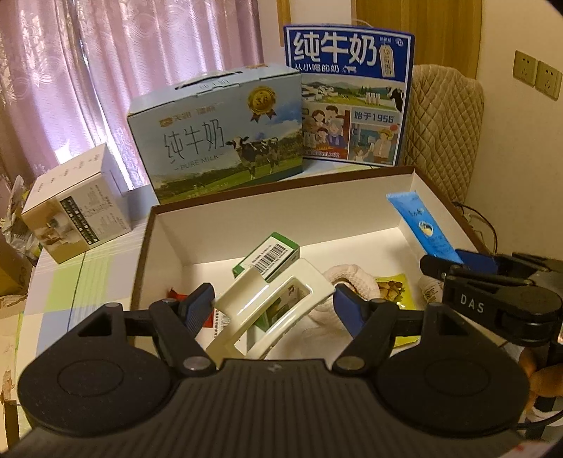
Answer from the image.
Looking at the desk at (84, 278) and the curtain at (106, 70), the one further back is the curtain.
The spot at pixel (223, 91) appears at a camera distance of 13.4 inches.
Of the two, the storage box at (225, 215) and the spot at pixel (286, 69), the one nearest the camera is the storage box at (225, 215).
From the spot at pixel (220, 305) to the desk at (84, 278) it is 14.3 inches.
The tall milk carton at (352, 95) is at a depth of 16.5 inches.
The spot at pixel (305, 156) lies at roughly 21.1 inches from the camera.
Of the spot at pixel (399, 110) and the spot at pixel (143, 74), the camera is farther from the spot at pixel (143, 74).
